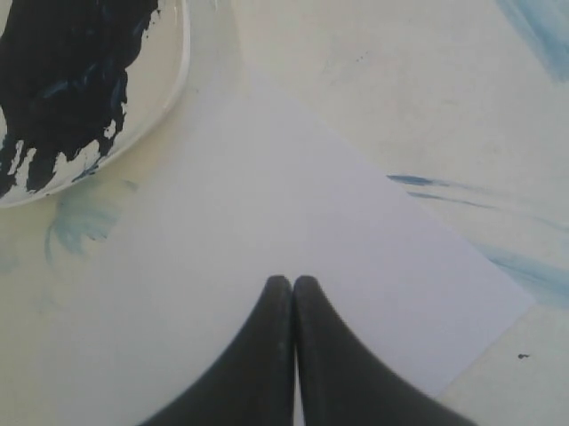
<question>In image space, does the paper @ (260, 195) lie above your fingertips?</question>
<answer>yes</answer>
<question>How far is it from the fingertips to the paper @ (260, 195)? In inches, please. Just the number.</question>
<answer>4.8</answer>
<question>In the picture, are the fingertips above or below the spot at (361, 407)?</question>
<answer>above</answer>
